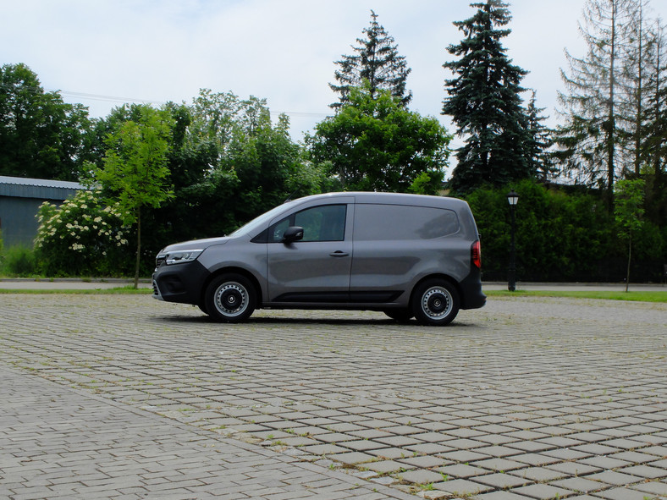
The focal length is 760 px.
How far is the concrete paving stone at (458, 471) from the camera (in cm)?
394.9
